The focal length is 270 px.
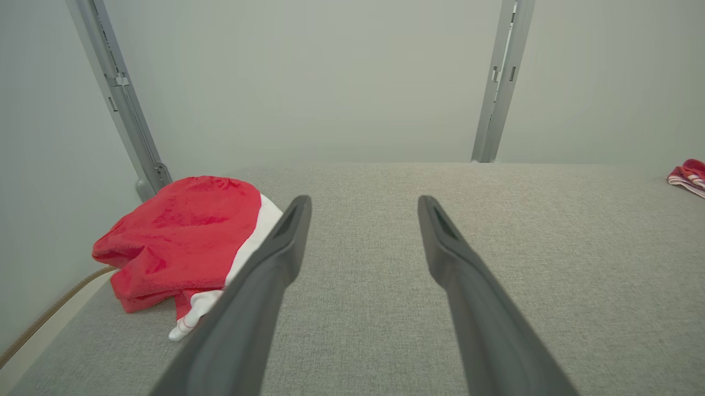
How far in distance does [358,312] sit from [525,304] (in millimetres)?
145

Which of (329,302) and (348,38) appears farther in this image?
(348,38)

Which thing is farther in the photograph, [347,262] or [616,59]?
[616,59]

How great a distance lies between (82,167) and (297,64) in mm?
526

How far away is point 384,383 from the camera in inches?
7.35

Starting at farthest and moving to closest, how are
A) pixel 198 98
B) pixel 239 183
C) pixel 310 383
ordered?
pixel 198 98, pixel 239 183, pixel 310 383

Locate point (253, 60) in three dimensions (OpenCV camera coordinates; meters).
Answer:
(-0.246, -0.327, 0.673)

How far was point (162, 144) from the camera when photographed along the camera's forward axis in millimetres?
800

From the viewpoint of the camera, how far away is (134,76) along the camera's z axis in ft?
2.29

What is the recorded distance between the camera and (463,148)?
2.533 feet

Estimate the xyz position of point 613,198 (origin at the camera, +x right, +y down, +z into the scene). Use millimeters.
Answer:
(365, 13, 359)

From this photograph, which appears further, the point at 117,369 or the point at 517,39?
the point at 517,39

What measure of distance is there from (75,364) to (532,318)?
14.87 inches

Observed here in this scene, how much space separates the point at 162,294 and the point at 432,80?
69.5 cm

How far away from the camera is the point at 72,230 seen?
1.711 feet

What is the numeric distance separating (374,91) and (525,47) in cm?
38.0

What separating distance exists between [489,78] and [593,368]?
667 mm

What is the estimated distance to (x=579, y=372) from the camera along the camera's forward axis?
18.4 centimetres

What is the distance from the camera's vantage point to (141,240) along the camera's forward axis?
0.816 feet

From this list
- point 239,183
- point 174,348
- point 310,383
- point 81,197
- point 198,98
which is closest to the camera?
point 310,383

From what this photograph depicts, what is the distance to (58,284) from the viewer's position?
48.8 cm

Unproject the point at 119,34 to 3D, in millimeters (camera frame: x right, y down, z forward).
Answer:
(-584, -393, 645)

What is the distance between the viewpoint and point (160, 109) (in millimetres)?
745
